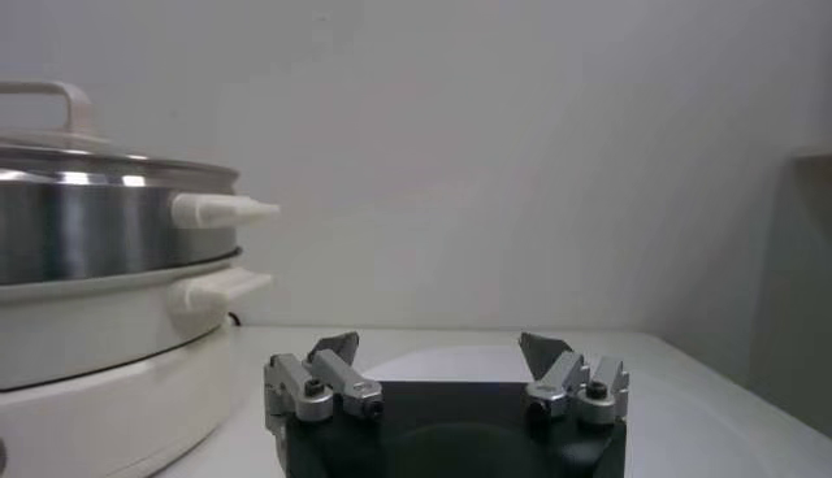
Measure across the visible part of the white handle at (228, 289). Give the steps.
Physical size ≈ 8.1 cm
Opposite edges: (168, 304), (272, 279)
Apparent size = √((272 - 168)² + (304 - 279)²) = 107 px
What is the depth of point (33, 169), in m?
0.230
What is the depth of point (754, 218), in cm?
63.1
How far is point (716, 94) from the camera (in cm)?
61.2
